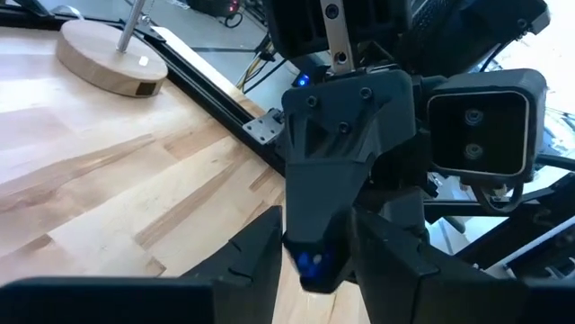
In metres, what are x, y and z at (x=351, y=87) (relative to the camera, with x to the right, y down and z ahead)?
(0.026, -0.032, 0.122)

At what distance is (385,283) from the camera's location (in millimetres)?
74

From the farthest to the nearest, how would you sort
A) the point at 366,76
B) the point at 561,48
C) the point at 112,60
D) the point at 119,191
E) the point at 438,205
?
the point at 561,48, the point at 438,205, the point at 112,60, the point at 119,191, the point at 366,76

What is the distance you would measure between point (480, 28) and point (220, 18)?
481.5 centimetres

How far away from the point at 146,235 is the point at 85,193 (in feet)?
0.225

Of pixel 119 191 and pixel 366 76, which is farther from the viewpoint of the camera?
pixel 119 191

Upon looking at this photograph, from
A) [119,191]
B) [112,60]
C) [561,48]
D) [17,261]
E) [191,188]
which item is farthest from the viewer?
[561,48]

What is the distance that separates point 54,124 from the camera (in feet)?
0.996

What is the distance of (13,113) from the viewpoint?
0.285m

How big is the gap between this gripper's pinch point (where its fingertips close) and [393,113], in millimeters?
53

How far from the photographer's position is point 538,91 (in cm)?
12.4

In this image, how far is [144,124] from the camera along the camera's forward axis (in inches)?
15.41

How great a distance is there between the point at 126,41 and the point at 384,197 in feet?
1.457

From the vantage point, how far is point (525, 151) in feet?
0.433

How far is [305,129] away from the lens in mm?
127

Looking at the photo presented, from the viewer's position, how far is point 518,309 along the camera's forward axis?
0.037 m

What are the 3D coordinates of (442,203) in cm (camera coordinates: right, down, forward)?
(23.9, 6.1, 45.4)

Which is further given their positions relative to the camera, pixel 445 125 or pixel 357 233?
pixel 445 125

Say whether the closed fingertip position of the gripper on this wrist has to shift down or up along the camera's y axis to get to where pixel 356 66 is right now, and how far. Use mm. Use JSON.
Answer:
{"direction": "up", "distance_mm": 66}

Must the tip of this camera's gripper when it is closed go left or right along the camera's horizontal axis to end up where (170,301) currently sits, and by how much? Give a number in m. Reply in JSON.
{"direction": "left", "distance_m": 0.025}

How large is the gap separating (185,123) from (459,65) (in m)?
0.380

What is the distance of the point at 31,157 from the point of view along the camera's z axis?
0.263 m

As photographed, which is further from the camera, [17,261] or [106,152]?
[106,152]

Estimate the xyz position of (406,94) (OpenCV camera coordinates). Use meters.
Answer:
(0.047, -0.029, 0.118)

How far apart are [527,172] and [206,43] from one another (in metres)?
3.652

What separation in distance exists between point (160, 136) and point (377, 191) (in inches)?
13.20

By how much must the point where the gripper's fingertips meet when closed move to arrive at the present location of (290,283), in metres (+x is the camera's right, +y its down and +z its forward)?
(-0.009, 0.122, 0.237)
